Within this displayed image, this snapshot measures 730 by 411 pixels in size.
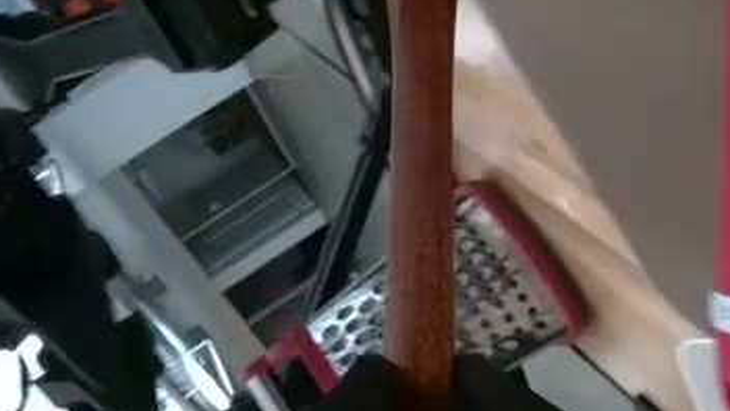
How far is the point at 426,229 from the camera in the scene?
0.102 meters

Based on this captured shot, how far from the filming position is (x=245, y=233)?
5142mm

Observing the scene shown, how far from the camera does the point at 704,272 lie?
20.1cm

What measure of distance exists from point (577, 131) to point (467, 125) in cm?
34.2

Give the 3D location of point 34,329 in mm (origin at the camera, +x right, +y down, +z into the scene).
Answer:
(-133, 49, 262)

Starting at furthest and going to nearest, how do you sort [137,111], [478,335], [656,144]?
[137,111] > [478,335] > [656,144]

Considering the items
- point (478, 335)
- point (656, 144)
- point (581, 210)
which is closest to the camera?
point (656, 144)

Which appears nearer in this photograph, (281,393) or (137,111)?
(281,393)

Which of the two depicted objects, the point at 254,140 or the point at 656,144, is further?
the point at 254,140

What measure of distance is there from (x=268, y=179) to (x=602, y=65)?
5.114 meters

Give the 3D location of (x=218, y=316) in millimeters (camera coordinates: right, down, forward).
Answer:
(-1083, 823, 4899)

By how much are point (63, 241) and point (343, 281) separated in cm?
36.3

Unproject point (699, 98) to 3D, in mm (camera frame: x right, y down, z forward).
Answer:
(100, -31, 205)

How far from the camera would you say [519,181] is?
516 mm

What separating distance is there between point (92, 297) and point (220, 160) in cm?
505.7

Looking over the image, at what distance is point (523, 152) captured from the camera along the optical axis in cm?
47.8

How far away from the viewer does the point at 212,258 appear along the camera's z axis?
5.087 meters

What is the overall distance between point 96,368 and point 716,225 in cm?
23.3

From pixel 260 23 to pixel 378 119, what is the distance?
146 mm

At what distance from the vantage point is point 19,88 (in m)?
0.582

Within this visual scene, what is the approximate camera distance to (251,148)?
5256mm

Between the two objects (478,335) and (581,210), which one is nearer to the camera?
(581,210)

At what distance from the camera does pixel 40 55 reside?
0.573 m
